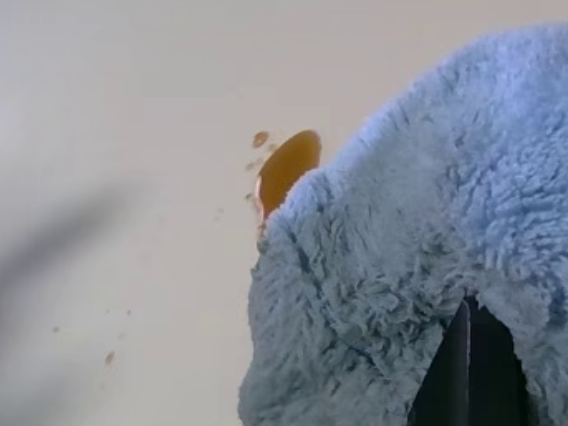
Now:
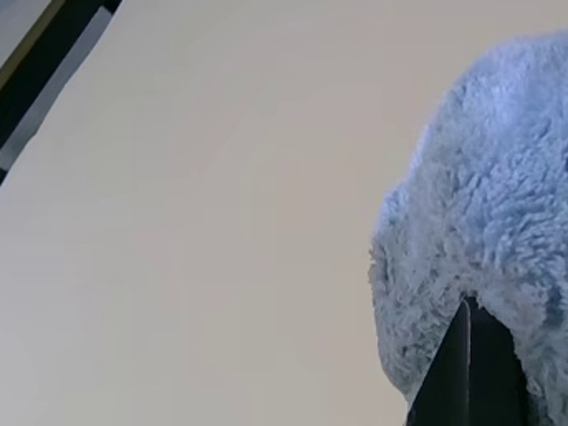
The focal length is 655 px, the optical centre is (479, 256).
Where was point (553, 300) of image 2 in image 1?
moved
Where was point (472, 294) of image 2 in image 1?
moved
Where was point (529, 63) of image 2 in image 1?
moved
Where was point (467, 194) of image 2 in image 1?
moved
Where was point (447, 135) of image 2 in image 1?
moved
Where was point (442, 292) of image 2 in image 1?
moved
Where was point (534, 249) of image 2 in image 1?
moved
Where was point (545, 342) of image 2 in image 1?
moved
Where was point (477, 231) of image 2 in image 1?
moved
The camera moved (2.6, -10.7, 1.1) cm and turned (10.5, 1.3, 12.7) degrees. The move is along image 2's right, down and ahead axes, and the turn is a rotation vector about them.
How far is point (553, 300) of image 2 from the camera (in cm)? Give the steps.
Match in image 1: it moved, so can't triangulate
Depth by eye ≈ 9.3 cm
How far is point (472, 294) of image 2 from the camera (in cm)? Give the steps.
Match in image 1: it moved, so can't triangulate
Depth by eye ≈ 10.4 cm
